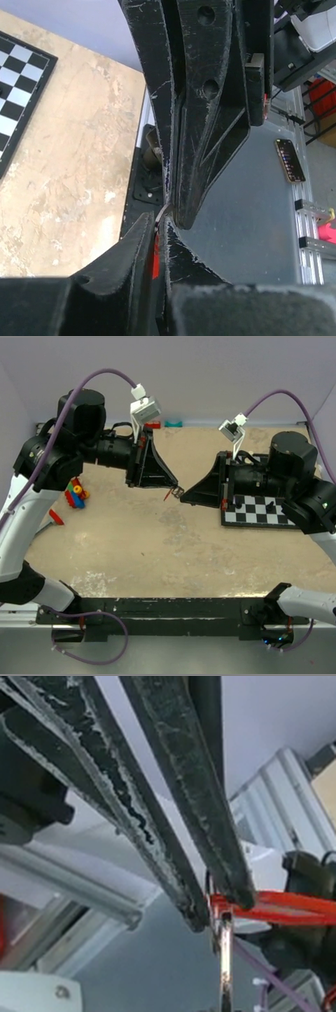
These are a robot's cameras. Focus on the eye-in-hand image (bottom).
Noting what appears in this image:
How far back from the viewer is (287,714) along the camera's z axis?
84.2 centimetres

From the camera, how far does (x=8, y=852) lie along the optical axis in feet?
2.92

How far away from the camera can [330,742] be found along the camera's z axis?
2.822ft

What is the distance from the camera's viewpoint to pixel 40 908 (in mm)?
1221

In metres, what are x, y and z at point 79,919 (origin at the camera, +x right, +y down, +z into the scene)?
(-0.127, 0.112, 1.049)

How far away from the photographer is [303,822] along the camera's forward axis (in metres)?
0.80

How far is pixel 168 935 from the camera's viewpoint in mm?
889

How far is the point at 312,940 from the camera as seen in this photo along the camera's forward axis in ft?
1.96

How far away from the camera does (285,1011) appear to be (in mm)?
671

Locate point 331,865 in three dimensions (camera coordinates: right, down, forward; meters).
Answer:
(0.166, 0.022, 0.712)

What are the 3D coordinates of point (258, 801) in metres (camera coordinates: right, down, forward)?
(0.111, -0.050, 0.874)

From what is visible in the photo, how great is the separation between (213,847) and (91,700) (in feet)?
0.11

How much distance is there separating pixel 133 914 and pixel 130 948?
0.05 meters

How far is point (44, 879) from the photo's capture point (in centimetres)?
91.4
